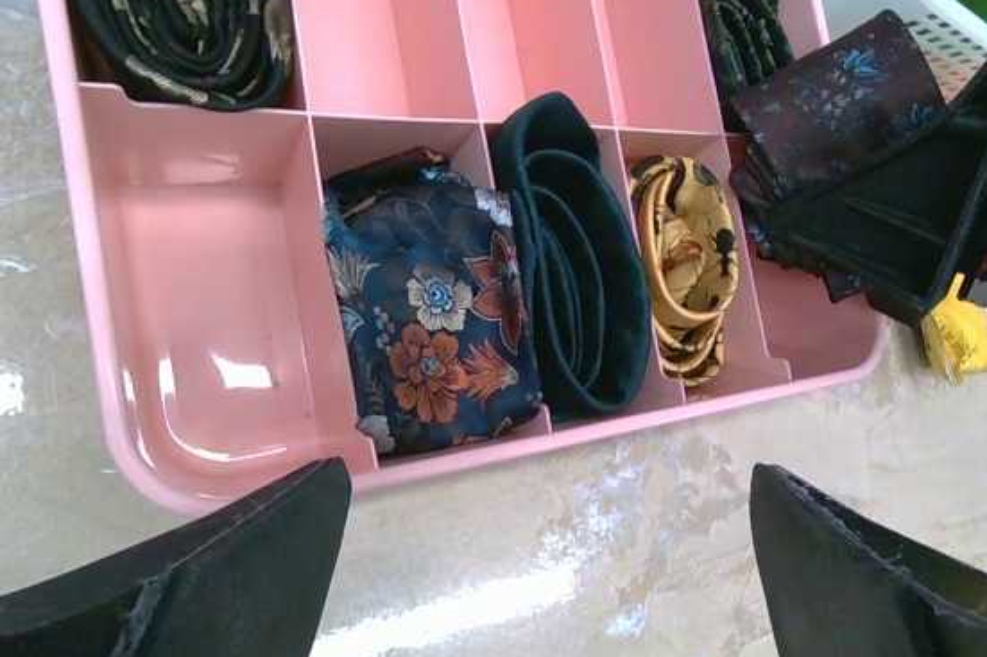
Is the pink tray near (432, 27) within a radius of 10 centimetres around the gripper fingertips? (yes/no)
no
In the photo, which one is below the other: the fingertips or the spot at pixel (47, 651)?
the spot at pixel (47, 651)
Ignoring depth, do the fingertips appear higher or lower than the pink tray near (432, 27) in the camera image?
lower
